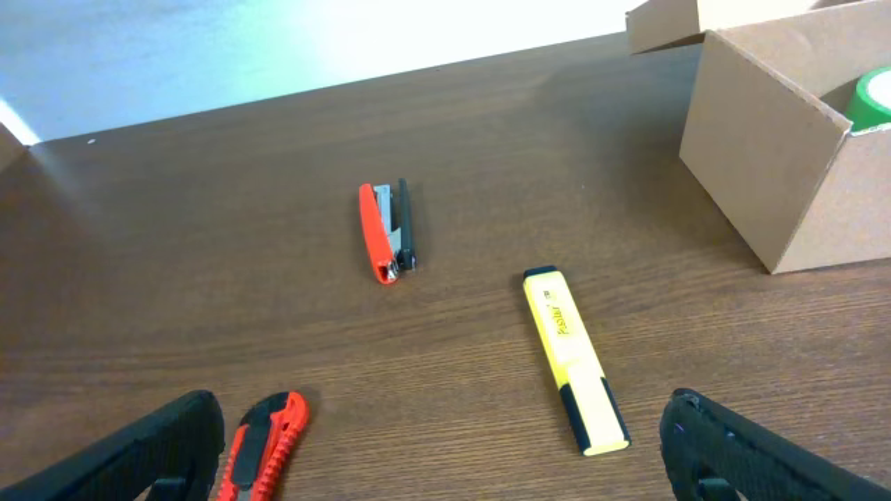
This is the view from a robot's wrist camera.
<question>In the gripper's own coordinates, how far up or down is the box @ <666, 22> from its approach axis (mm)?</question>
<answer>79 mm up.</answer>
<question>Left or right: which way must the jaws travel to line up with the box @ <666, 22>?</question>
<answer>Right.</answer>
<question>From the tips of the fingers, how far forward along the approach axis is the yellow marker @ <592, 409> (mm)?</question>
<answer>92 mm.</answer>
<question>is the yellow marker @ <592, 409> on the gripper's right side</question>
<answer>Yes.</answer>
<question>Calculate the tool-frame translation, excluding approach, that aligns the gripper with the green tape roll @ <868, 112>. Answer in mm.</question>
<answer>281 mm to the right, then 25 mm up.</answer>
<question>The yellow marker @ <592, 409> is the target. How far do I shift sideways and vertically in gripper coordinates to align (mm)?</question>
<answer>72 mm to the right, then 93 mm down.</answer>
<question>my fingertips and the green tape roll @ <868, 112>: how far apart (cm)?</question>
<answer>36.9 cm.</answer>
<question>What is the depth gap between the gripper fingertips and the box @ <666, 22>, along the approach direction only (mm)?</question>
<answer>322 mm.</answer>
